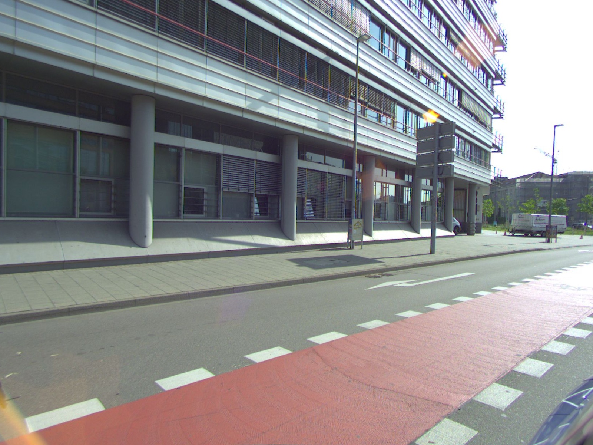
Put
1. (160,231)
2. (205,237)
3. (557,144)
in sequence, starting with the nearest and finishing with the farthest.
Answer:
(160,231) → (205,237) → (557,144)

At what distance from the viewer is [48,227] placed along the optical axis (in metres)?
8.38

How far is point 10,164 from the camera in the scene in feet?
26.9

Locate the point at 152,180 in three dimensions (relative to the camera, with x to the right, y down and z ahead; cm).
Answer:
(-393, -110, 985)

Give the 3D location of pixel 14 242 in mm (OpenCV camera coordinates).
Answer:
(-6095, 416, 7676)

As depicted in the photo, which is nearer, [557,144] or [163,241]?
[163,241]

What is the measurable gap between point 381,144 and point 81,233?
13797mm

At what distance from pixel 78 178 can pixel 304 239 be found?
8.26 m

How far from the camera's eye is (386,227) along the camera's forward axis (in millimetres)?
20533

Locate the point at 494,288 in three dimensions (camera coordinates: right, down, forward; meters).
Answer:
(4.46, 1.42, 8.55)

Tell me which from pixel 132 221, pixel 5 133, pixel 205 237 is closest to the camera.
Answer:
pixel 5 133

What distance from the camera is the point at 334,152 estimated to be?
57.3 feet

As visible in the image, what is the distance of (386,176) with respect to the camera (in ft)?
68.7

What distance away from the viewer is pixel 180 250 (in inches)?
408

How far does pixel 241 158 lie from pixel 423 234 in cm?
1432

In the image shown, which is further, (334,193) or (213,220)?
(334,193)

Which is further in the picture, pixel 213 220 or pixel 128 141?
pixel 213 220

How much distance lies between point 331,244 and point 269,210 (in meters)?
3.25

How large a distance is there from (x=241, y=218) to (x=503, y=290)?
8.13 metres

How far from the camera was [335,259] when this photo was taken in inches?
484

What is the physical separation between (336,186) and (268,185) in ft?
16.1

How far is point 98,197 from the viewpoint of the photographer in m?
9.73

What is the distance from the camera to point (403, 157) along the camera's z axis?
66.1 ft
